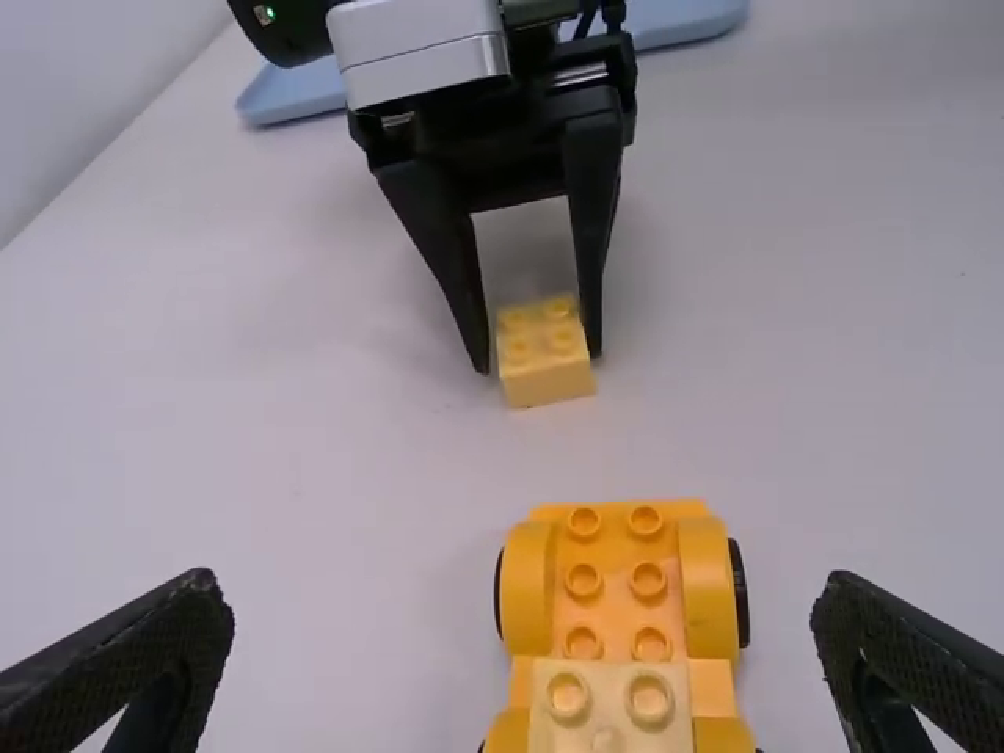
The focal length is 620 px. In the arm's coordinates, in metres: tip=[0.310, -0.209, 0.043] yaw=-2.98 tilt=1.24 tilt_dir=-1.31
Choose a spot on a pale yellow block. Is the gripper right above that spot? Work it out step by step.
Pale yellow block: at (609, 711)
Where the gripper would land: (575, 689)
Error right in the picture ≈ 0.006 m
Error up in the picture ≈ -0.003 m
Picture right, in the arm's axes = (cos(yaw), sin(yaw)) = (cos(-2.98), sin(-2.98)) = (-0.987, -0.161)
Picture up, in the arm's axes = (-sin(yaw), cos(yaw)) = (0.161, -0.987)
Move = error right · picture right + error up · picture up = 0.006 · (-0.987, -0.161) + (-0.003) · (0.161, -0.987) = (-0.006, 0.002) m
New position = tip + move = (0.310, -0.209) + (-0.006, 0.002) = (0.304, -0.207) m
Distance to move = √((-0.006)² + 0.002²) = 0.006 m
Lined up (within 0.02 m)? 0.006 < 0.02, so yes
